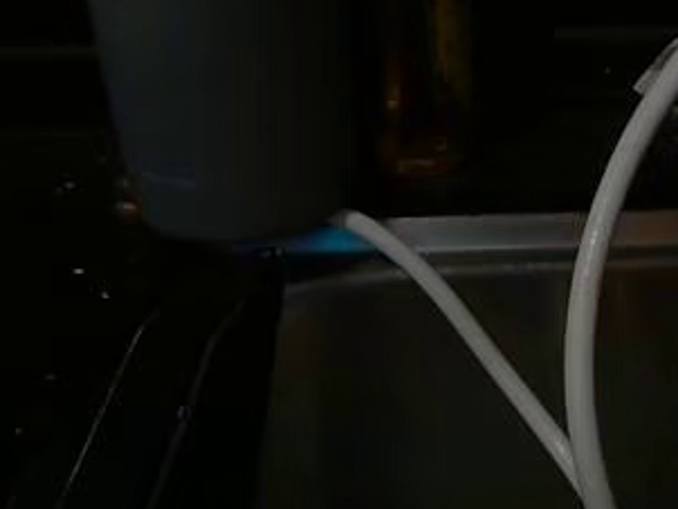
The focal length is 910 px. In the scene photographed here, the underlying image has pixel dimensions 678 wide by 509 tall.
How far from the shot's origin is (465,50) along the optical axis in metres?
0.439

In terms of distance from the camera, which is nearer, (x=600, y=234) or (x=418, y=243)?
(x=600, y=234)

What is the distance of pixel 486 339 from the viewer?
0.429 metres

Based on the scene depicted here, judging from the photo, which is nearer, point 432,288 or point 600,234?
point 600,234

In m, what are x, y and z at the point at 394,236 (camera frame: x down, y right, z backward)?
(-0.009, 0.026, -0.432)

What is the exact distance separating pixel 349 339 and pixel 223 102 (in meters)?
0.126

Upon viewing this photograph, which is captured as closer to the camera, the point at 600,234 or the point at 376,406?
the point at 600,234

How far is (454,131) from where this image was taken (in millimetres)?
453

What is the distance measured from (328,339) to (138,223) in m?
0.105

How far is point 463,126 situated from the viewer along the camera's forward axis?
1.493 feet

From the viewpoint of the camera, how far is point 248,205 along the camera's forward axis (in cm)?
41.5

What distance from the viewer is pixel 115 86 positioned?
1.327 feet

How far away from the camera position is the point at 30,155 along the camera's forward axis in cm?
51.3

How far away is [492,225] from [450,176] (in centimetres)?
3.8

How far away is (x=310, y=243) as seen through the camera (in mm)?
440

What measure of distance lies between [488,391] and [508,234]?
7.6cm

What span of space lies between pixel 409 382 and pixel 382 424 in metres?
0.025

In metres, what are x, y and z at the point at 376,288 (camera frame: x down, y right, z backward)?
(0.015, 0.018, -0.435)

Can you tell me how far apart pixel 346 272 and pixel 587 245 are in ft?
0.481

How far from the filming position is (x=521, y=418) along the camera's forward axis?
44.4 cm

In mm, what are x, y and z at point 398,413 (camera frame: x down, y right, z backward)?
(76, 29, -446)
